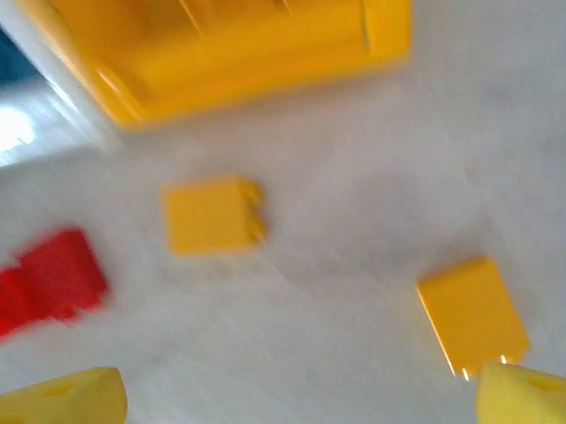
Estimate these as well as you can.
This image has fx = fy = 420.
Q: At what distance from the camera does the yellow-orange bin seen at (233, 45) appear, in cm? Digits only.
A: 15.1
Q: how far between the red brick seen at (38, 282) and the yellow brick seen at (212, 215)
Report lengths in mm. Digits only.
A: 98
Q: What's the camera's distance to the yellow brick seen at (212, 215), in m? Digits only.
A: 0.185
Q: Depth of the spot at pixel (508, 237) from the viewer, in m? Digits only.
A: 0.172
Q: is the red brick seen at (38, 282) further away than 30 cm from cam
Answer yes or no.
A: no
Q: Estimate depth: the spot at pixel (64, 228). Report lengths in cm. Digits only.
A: 20.8
